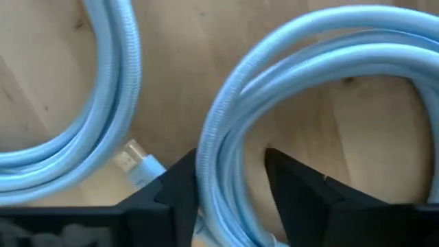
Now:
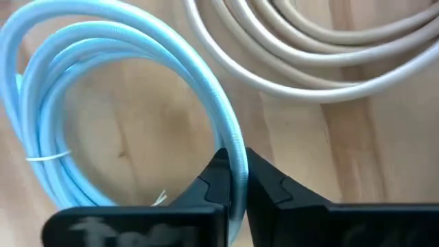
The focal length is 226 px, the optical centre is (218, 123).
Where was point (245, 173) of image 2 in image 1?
moved
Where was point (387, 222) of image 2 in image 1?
on the gripper
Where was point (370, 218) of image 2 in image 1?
on the gripper
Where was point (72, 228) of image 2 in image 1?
on the gripper
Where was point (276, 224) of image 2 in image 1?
on the gripper
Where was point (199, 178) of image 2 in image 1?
on the gripper
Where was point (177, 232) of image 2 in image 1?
on the gripper
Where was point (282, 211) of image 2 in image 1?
on the gripper
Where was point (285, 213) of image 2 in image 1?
on the gripper
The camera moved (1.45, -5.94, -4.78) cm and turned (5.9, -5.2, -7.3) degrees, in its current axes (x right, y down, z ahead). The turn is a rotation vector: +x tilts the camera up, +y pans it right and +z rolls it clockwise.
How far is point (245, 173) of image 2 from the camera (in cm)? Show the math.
In image 1: it moved, so can't triangulate
Estimated depth ≈ 8.7 cm
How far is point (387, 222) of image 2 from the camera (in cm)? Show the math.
In image 1: it moves with the camera, so can't triangulate
Estimated depth ≈ 3.6 cm
